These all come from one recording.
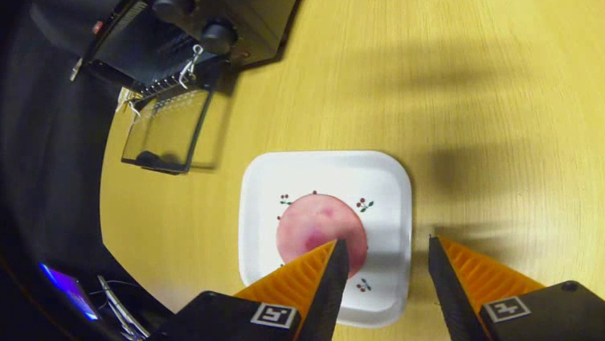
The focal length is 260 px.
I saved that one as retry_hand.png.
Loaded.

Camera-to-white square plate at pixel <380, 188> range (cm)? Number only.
20.0
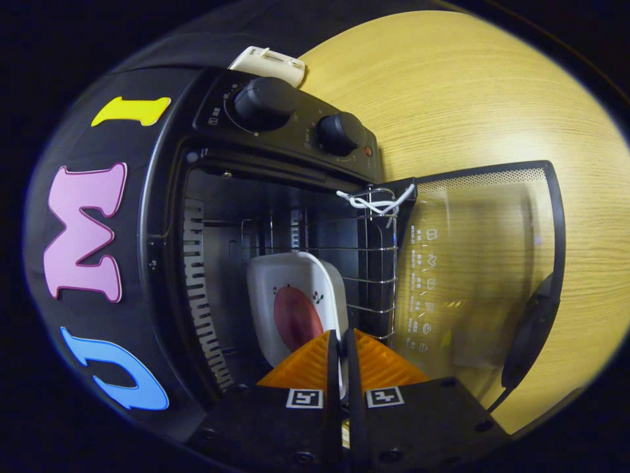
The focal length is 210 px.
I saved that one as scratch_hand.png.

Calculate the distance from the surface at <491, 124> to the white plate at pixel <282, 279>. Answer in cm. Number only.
26.3
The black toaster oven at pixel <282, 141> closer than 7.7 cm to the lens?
Nope
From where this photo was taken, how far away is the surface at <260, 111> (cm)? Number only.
8.5
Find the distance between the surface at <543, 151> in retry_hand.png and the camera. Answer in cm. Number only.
13.1
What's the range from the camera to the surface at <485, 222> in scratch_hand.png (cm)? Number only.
13.3
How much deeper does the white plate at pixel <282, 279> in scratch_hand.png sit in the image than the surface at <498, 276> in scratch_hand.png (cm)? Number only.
7.7
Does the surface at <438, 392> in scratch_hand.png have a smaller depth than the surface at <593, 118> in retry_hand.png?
Yep
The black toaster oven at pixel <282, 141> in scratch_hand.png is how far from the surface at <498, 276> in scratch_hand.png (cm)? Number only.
18.9
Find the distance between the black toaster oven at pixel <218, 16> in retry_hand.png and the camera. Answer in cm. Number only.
20.3
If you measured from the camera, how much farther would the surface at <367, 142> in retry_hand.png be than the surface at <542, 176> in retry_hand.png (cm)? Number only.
8.2
